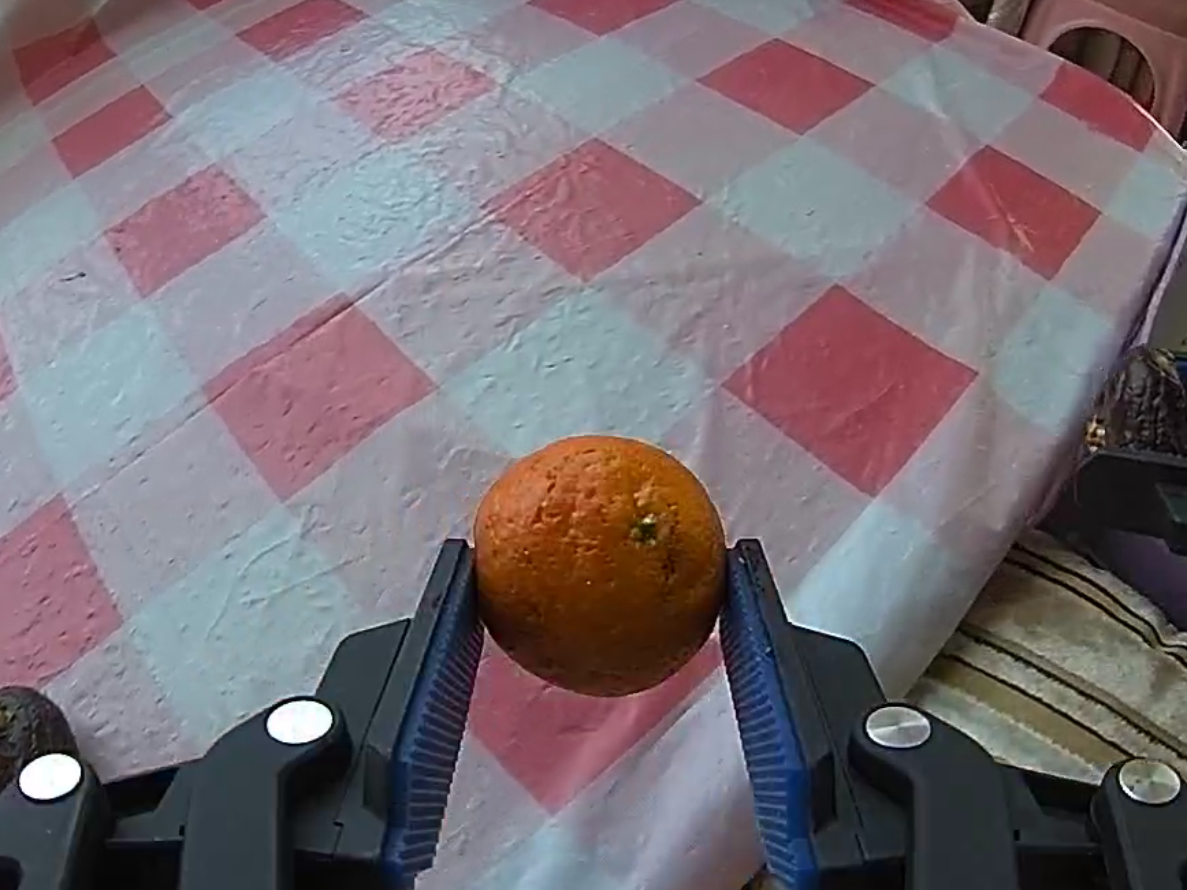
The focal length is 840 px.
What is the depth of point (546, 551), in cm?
10.7
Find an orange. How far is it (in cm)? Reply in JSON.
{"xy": [596, 540], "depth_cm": 10.7}
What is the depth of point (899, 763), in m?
0.069
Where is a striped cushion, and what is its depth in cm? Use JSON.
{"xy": [1105, 689], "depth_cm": 17.4}
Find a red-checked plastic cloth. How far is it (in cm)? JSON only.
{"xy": [71, 275], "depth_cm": 28.2}
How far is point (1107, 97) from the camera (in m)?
0.329
